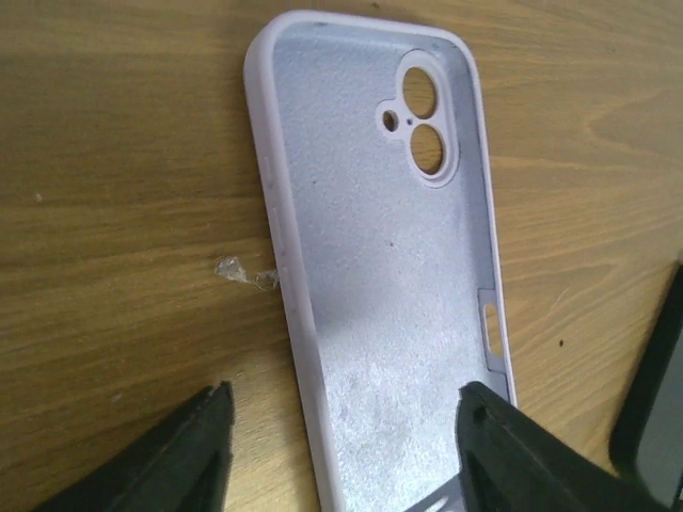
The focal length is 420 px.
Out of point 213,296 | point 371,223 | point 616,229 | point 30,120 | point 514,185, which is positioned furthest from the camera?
point 616,229

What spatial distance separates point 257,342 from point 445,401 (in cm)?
6.9

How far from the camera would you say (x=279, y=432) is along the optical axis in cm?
10.8

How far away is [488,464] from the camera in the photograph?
76mm

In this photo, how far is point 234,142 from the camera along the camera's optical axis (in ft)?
0.326

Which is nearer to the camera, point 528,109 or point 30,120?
point 30,120

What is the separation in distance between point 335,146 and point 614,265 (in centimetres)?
18.0

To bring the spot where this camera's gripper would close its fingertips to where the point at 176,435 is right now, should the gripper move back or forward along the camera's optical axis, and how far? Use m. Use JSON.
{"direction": "back", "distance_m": 0.027}

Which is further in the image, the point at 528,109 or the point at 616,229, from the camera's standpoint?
the point at 616,229

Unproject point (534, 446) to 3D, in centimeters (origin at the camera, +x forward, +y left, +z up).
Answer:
(6.2, -2.9, -2.8)

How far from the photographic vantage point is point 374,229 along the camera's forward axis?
119 mm

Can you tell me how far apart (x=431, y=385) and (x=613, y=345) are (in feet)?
0.464

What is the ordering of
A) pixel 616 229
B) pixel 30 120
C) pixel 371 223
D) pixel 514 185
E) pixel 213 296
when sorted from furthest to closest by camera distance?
pixel 616 229, pixel 514 185, pixel 371 223, pixel 213 296, pixel 30 120

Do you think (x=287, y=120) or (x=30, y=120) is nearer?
(x=30, y=120)

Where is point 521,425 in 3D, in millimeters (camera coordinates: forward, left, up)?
(69, -30, -27)

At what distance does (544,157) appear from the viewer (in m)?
0.175

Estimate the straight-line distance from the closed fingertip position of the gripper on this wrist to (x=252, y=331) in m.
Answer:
0.029

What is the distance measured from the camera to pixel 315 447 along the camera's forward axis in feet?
0.355

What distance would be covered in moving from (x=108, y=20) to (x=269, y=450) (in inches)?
4.09

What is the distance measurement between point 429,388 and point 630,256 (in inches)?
6.53

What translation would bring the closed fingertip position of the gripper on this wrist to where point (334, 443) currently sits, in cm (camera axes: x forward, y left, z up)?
(1.4, 0.2, -1.4)

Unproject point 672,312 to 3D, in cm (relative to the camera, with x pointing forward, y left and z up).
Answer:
(24.8, -19.9, -3.1)

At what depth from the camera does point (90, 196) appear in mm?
83

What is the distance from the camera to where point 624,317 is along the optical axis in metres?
0.224

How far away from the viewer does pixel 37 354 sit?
7.9 centimetres

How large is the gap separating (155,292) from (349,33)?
81 millimetres

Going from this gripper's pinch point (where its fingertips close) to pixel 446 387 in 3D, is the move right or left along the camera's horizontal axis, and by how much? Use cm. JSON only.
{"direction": "right", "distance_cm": 3.4}
